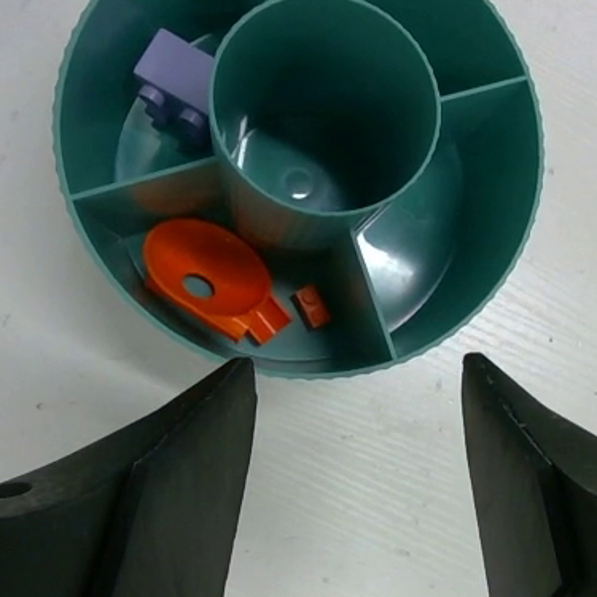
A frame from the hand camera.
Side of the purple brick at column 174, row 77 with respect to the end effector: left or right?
left
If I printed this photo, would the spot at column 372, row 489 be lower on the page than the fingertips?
yep
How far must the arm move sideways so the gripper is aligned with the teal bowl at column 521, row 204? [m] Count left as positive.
-0.053
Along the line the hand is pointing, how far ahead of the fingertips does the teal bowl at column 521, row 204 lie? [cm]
7.5
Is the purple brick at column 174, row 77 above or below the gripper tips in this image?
above
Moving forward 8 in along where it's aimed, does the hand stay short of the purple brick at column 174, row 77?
nope
